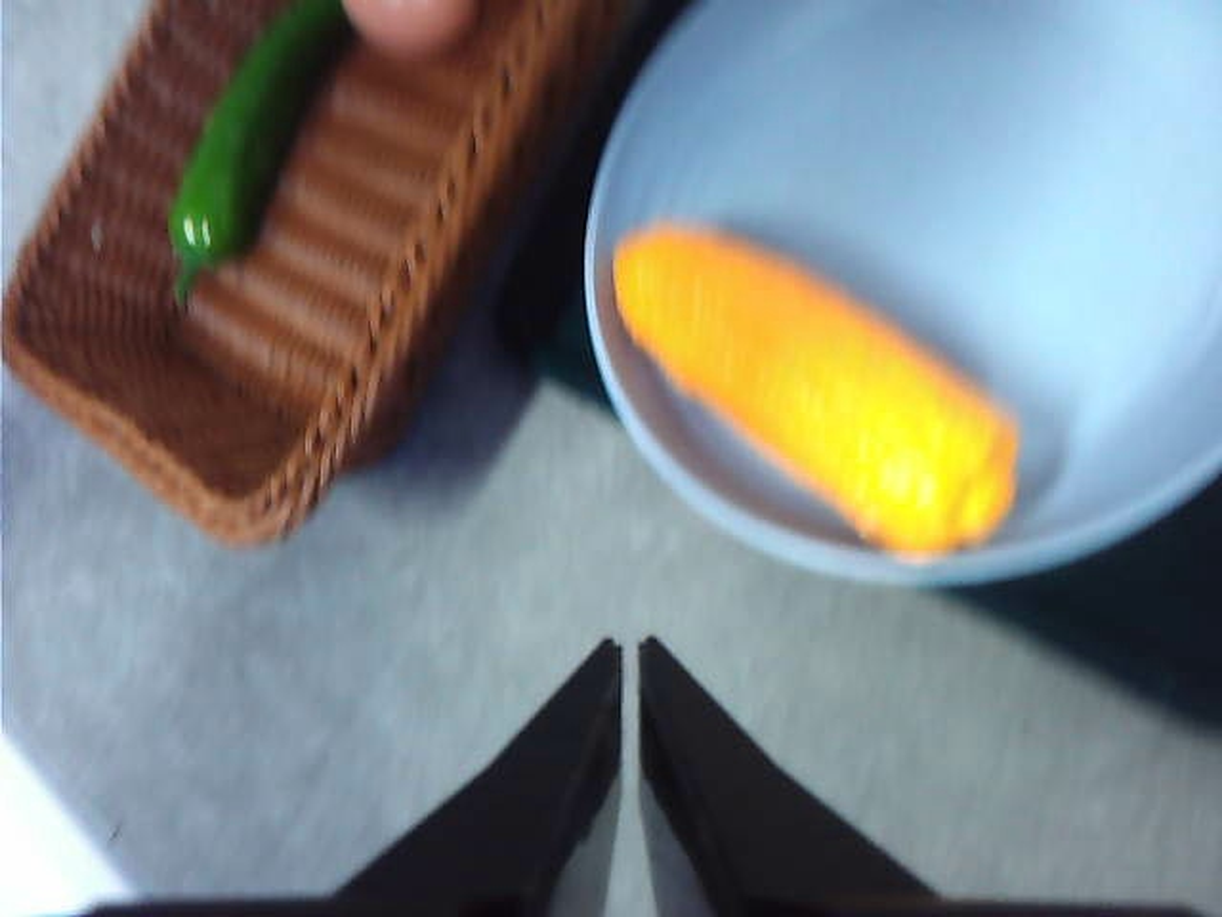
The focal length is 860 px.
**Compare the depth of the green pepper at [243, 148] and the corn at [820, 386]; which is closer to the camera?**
The corn

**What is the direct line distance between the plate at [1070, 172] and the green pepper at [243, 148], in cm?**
29.9 centimetres

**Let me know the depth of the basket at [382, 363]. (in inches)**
10.4 inches

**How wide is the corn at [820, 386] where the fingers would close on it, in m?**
0.047 metres

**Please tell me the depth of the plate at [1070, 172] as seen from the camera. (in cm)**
24.9 centimetres

